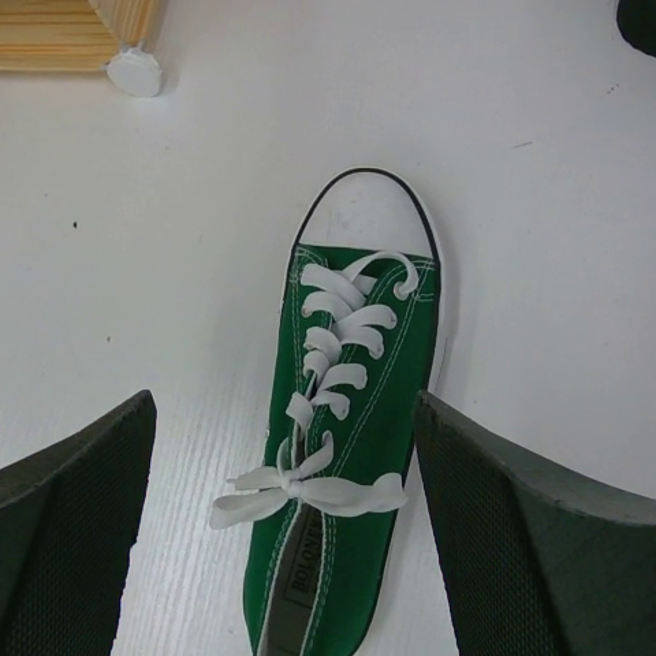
If the gripper were to line up with the white round corner connector, would it shift left or right? left
What lateral offset do the fingertips have to make up to be aligned with the green sneaker, in centimetres? Leave out the unit. Count right as positive. 3.7
How far forward, along the gripper's axis, is the white round corner connector from the tips of the jaws, in centimetres? Leave out the unit. 28.9
Say the depth of the green sneaker. Report lengths in centimetres. Leave out the unit. 25.1
